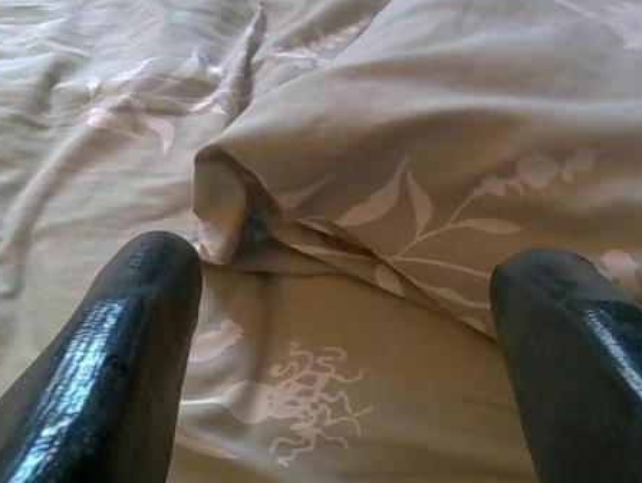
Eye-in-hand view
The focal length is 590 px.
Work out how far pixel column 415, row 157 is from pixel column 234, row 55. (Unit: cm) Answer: 23.4 centimeters
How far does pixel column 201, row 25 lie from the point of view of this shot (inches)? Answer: 18.4 inches
